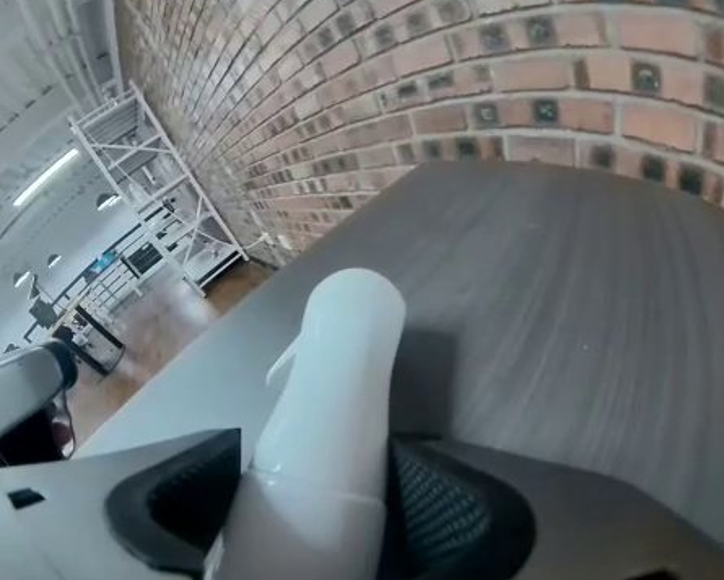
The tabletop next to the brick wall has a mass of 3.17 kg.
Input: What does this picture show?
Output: A gripper with dark textured pads holds a smooth white object above a grey surface beside a brick wall, with a workspace and white metal racking in the background.
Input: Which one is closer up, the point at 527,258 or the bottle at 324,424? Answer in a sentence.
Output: Between the point at 527,258 and the bottle at 324,424, the lens is nearest to the bottle at 324,424.
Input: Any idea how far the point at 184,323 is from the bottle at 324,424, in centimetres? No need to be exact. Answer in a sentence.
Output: The distance of the point at 184,323 from the bottle at 324,424 is about 234 centimetres.
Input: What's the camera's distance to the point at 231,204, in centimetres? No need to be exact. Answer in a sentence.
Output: From the viewpoint of this photo, the point at 231,204 is 158 centimetres away.
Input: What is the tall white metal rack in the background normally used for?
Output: Storing things
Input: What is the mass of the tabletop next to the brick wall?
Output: The tabletop has a mass of 3.17 kg.
